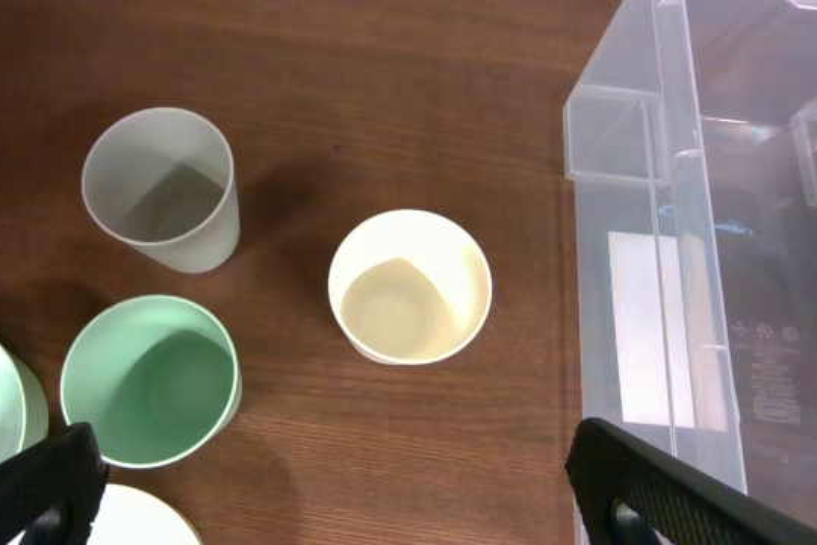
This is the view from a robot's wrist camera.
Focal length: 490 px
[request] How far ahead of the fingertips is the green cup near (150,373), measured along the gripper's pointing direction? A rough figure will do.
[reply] 16 centimeters ahead.
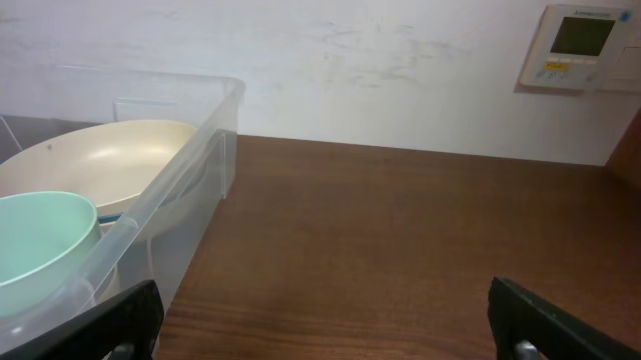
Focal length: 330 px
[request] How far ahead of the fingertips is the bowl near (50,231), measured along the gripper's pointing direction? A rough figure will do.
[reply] 9 centimeters ahead.
